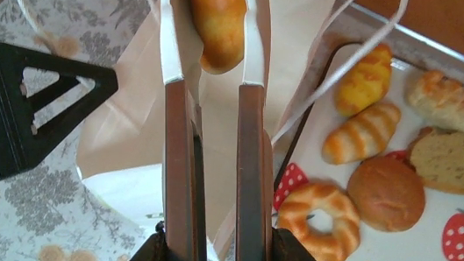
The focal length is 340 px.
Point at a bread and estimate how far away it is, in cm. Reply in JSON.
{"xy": [364, 135], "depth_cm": 45.3}
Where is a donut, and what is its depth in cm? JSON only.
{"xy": [331, 248], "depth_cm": 41.0}
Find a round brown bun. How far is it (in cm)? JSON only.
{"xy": [386, 191], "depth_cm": 41.4}
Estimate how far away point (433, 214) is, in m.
0.452
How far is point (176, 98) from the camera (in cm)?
9.4
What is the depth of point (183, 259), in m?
0.077
